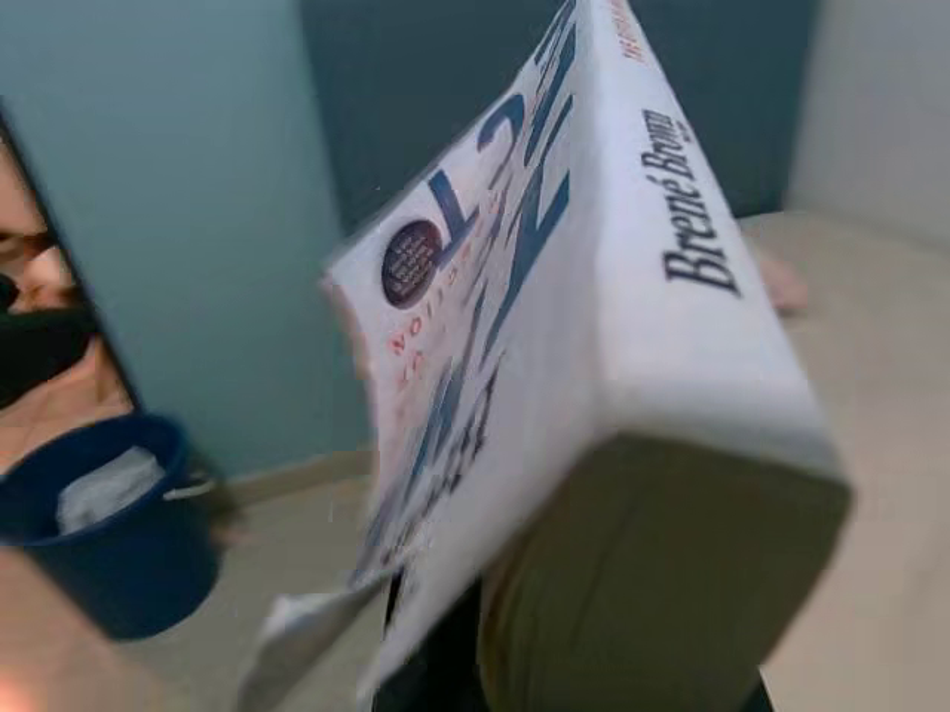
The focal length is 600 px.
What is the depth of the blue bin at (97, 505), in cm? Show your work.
Real span ≈ 36.3 cm
Edge pixels: (76, 430), (135, 638)
Apparent span = √((135 - 76)² + (638 - 430)²) = 216 px
Distance = focal length × real span / apparent span = 600 × 36.3 / 216 = 100.8 cm
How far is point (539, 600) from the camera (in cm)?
5.3
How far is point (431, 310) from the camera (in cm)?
16.9
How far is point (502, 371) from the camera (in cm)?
7.8
